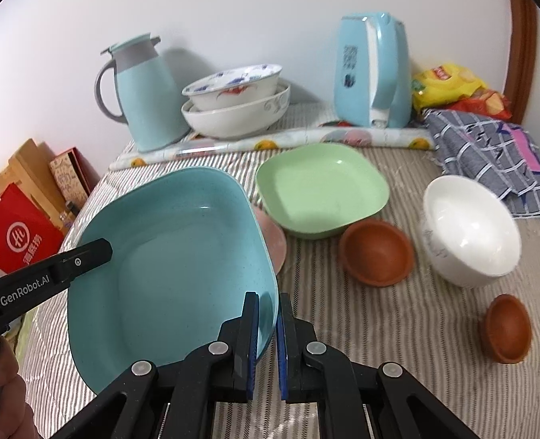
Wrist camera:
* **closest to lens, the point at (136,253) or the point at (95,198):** the point at (136,253)
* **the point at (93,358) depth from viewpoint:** 10.8 cm
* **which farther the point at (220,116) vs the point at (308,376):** the point at (220,116)
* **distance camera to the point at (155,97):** 38.5 cm
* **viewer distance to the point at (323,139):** 35.1 cm
